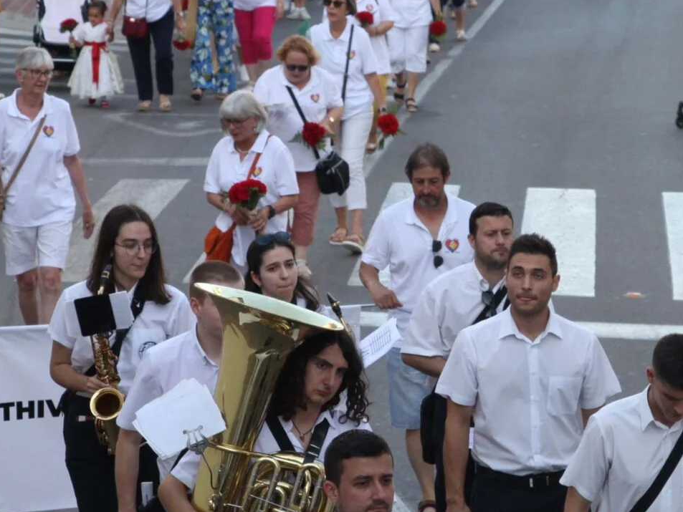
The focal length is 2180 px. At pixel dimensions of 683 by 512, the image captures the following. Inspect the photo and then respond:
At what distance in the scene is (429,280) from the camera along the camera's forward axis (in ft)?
31.8

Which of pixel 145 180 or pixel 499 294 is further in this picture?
pixel 145 180

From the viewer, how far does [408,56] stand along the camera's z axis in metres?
20.9

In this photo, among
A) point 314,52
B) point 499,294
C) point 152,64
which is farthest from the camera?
point 152,64

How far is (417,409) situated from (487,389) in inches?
60.3

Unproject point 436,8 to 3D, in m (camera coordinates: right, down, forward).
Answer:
(0.93, -2.41, 21.23)

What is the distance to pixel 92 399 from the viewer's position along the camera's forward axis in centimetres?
807

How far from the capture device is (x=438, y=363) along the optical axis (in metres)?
8.54

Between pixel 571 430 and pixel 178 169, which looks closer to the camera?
pixel 571 430

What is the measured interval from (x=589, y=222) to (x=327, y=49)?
270 cm

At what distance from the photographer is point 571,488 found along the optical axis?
7.01m

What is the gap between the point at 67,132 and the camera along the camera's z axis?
1219 centimetres

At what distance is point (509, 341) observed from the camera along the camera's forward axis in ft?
25.1

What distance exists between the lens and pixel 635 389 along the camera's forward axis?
1234 centimetres

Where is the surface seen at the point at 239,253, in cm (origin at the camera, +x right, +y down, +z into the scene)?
(-55, -2, 1180)

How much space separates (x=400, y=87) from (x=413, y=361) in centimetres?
1394

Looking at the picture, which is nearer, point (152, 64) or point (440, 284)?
point (440, 284)

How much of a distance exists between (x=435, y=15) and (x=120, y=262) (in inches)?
523

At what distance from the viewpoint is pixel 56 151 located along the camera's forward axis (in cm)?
1217

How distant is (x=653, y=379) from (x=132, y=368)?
226 cm

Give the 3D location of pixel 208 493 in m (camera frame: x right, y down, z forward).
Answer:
(-0.41, 0.73, 6.79)

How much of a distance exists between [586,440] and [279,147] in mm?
4849

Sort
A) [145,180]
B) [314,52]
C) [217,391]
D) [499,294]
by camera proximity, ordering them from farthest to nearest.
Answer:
[145,180]
[314,52]
[499,294]
[217,391]
